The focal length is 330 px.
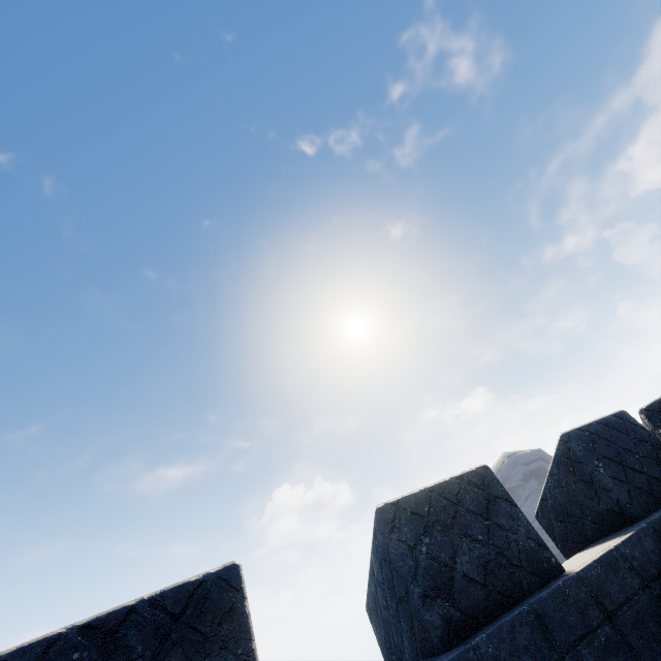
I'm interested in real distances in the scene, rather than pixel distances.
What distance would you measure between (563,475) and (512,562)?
1.74 metres

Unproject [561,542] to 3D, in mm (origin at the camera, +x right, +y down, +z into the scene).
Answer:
(2810, 2584, 4023)

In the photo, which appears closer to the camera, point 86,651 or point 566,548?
point 86,651

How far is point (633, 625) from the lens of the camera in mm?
2295

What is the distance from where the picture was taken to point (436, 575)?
2529 mm

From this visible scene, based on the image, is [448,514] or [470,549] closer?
[470,549]

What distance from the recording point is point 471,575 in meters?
2.58

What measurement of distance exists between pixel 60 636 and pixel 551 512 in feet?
15.9

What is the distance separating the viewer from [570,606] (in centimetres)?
230

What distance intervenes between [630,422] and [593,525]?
1.46m

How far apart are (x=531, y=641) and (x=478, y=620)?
353 millimetres

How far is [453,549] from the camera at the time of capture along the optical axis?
2691 mm

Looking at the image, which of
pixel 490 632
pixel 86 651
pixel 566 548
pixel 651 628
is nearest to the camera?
pixel 86 651

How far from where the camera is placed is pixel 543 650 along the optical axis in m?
2.09

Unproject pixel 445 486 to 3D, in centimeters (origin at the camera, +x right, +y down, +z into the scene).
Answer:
(107, 146, 308)

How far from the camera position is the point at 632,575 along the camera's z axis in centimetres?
254

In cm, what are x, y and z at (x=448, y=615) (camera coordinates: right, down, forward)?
(84, 203, 236)

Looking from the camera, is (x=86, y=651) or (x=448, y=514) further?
(x=448, y=514)

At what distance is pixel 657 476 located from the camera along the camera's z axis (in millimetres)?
3668

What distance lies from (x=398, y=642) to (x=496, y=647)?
1.02 m

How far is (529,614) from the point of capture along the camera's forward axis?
2.22 metres

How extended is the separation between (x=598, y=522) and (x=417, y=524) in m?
2.39

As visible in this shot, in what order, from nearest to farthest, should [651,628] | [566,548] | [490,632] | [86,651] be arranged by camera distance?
[86,651] < [490,632] < [651,628] < [566,548]
